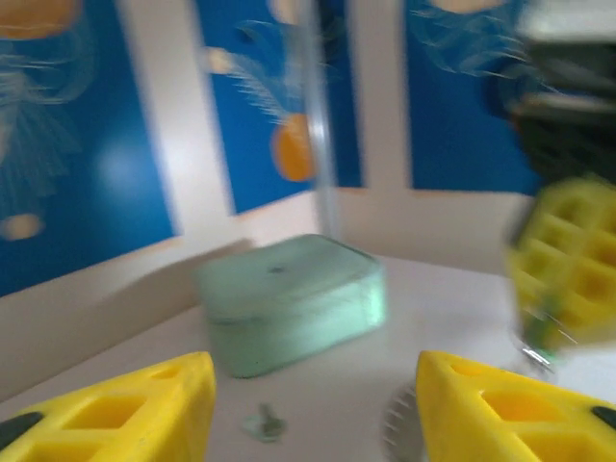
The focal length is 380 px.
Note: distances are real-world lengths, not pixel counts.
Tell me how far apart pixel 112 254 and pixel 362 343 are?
1.413 ft

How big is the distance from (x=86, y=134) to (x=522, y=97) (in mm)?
710

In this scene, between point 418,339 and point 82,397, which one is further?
point 418,339

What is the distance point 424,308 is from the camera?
582 mm

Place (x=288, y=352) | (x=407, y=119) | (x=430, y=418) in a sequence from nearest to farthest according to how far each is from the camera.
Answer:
(x=430, y=418) → (x=288, y=352) → (x=407, y=119)

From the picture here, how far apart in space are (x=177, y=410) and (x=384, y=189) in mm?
827

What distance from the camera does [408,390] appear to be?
0.422 metres

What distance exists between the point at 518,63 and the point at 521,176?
189 mm

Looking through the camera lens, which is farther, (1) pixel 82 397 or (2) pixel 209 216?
(2) pixel 209 216

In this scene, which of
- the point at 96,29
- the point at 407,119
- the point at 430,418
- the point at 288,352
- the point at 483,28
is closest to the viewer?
the point at 430,418

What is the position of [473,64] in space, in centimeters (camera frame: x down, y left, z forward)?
(-29.6, -29.2, 66.7)

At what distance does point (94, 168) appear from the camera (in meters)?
0.596

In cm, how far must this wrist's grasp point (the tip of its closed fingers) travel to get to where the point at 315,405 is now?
36.3

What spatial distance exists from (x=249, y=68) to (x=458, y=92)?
42.0 centimetres

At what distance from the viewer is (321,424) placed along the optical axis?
1.287 ft

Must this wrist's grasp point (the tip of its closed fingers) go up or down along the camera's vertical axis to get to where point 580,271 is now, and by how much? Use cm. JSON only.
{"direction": "up", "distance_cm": 2.0}

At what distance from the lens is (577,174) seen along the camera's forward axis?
5.65 inches

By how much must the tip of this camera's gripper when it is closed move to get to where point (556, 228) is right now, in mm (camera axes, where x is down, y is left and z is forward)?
(-36, -93, 50)

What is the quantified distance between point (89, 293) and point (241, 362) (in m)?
0.307

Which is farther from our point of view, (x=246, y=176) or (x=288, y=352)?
(x=246, y=176)

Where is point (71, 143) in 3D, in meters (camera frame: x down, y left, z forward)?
(-0.131, 0.359, 0.568)

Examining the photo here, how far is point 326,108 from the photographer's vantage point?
912mm

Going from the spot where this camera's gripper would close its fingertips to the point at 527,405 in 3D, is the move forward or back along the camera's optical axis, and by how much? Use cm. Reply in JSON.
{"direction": "back", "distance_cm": 2.3}

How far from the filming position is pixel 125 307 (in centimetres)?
65.0

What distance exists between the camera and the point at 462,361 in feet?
0.271

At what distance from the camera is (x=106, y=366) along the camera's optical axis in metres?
0.552

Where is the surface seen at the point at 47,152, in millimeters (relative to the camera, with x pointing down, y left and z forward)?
(-114, 381, 547)
